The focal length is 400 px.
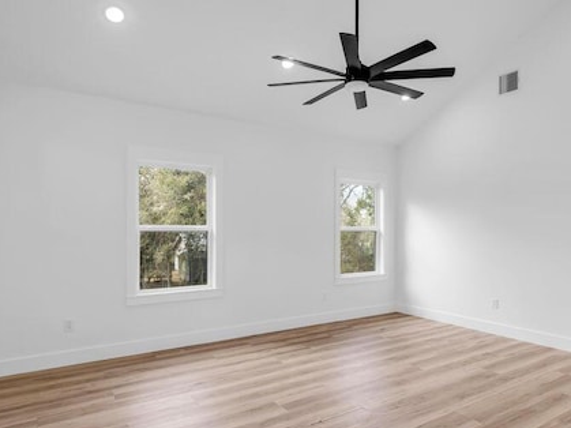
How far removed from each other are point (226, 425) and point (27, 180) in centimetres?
295

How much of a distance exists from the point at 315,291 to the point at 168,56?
137 inches

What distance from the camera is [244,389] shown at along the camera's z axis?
3357 millimetres

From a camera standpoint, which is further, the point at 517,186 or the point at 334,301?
the point at 334,301

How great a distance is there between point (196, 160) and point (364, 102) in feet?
7.19

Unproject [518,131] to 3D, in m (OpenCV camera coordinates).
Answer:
(2.84, -1.00, 4.87)

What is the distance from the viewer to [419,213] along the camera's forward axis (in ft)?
20.2

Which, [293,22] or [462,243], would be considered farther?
[462,243]

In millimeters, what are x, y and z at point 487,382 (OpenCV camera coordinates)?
(1777, 1484, 3413)

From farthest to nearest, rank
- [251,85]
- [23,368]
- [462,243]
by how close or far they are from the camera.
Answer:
[462,243]
[251,85]
[23,368]

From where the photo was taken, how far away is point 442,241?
5.76m

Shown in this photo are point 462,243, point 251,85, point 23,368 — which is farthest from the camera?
point 462,243

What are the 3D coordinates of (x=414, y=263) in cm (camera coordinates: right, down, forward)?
(202, 78, 619)

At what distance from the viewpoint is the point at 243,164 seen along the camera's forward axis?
5.16 meters

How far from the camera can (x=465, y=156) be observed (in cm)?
550

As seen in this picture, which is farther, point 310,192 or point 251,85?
point 310,192

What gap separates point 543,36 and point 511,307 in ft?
10.5

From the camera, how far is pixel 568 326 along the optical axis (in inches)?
169

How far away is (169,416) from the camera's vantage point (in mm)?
2862

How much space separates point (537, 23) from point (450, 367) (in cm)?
400

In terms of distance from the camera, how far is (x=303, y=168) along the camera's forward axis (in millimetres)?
5647

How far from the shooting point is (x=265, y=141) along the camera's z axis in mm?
5343

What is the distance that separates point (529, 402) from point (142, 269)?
12.8 feet
